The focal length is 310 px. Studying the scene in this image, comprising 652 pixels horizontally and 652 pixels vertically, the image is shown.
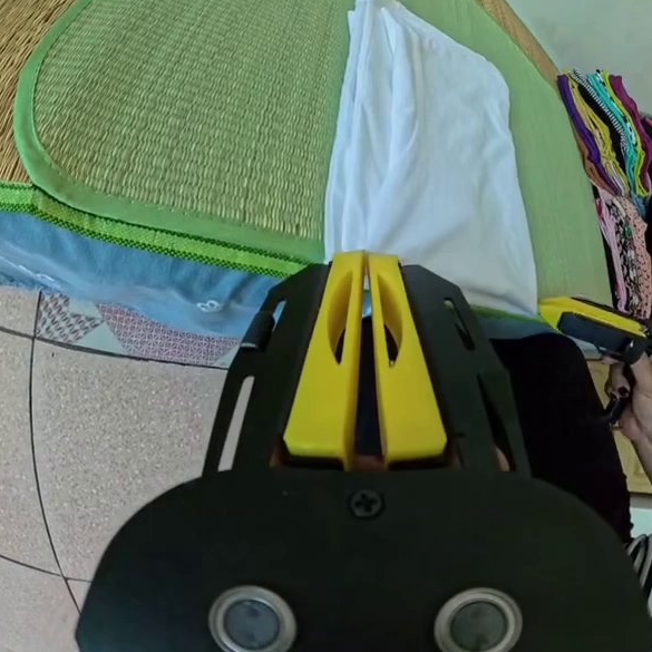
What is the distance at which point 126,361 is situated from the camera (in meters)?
0.82

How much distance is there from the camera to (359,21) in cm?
29.4

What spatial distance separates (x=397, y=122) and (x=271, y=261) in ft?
0.69

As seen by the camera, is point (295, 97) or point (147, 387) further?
point (147, 387)

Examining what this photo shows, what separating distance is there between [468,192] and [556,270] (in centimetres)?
37.3

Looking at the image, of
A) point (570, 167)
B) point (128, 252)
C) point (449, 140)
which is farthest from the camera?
point (570, 167)

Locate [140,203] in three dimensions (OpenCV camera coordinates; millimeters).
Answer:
(-144, -86, 206)

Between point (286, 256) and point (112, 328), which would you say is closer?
point (286, 256)

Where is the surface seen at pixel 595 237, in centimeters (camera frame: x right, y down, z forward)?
(93.2, -26.7, 79.9)

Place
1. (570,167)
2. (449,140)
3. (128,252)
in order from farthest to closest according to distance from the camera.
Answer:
(570,167) → (449,140) → (128,252)

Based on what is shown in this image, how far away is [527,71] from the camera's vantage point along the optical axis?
632 mm

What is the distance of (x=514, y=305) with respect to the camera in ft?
1.29

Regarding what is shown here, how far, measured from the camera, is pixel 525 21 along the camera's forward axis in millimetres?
721

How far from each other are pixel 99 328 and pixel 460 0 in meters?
1.34

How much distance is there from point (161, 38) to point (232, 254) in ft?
0.76

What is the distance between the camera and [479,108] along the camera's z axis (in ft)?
1.34

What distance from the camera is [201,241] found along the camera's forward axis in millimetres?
232

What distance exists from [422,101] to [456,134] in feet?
0.24

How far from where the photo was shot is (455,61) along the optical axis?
387mm

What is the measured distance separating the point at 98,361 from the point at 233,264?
2.624 feet

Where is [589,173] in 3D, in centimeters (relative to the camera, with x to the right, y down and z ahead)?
(102.3, -55.5, 84.1)

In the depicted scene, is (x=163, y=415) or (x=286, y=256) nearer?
(x=286, y=256)

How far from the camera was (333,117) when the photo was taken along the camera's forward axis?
0.970ft
